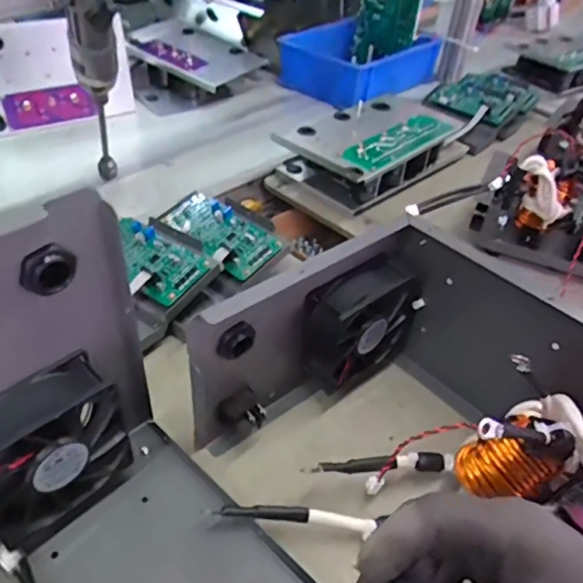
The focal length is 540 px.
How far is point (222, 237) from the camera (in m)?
0.587
